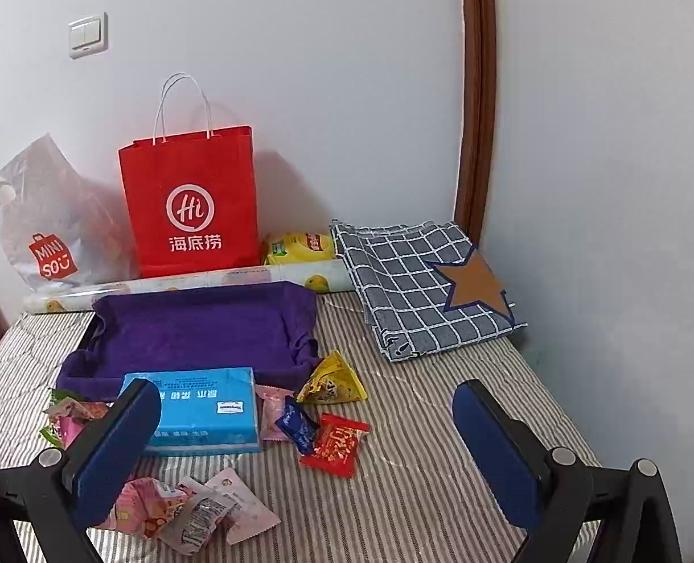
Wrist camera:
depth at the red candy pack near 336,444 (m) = 0.331
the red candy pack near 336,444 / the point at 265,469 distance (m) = 0.078
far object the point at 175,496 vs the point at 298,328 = point at 298,328
